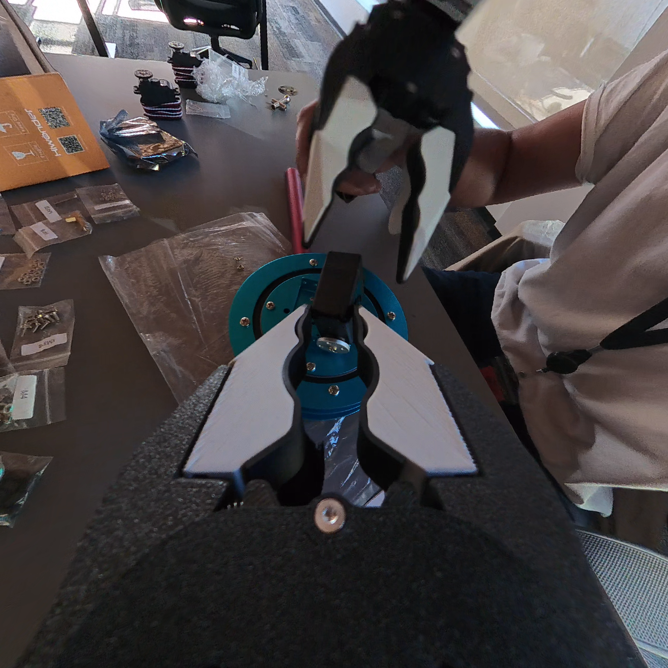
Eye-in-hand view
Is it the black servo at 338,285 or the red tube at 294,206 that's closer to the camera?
black servo

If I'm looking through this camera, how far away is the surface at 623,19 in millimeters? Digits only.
1072

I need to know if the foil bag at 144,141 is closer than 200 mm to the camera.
Nope.

